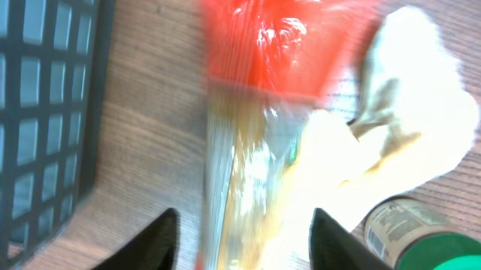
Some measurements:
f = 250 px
**To wedge a folded napkin into the gap between the packet seen at x=255, y=151 and the jar seen at x=413, y=232, which side of the packet seen at x=255, y=151 should it go against, from the camera's view: right or left?**
right

**In Hebrew reading order, which of the packet seen at x=255, y=151 or the jar seen at x=413, y=232 would be read first?**
the jar

